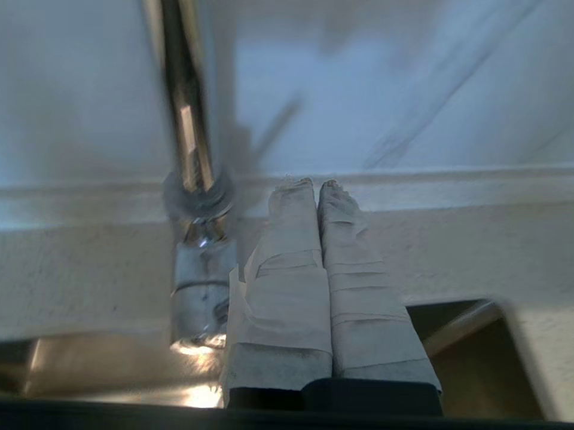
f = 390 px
**I'd like the distance from the camera to the faucet stem at <194, 239>. (in meters)**
0.251

**I'd like the distance from the camera to the spot at <8, 327>. (in meters)**
0.291

**I'd like the distance from the camera to the spot at <5, 124>. (in meters)**
0.253

